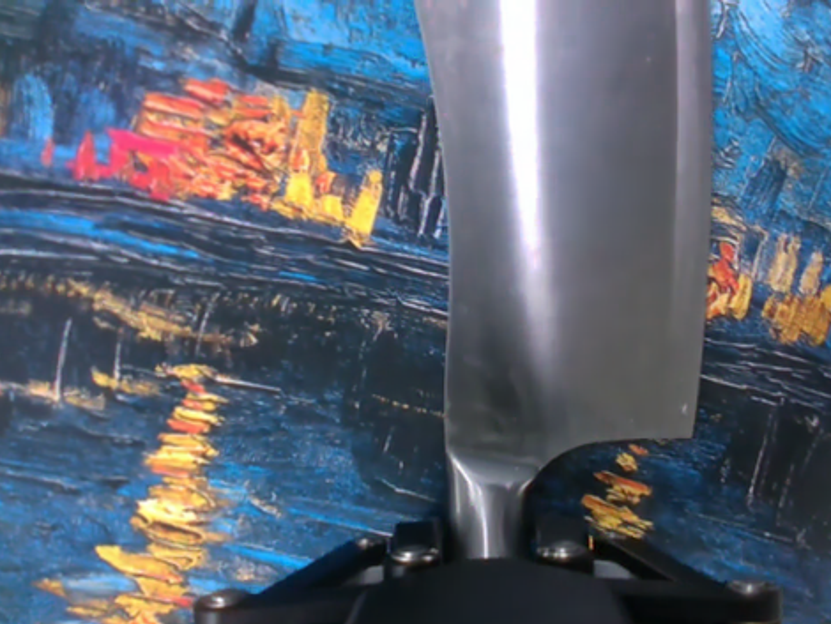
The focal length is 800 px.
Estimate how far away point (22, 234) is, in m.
0.225
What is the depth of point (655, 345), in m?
0.233
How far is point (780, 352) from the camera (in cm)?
26.1
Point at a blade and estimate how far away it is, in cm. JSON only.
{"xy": [571, 78], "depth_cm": 20.7}
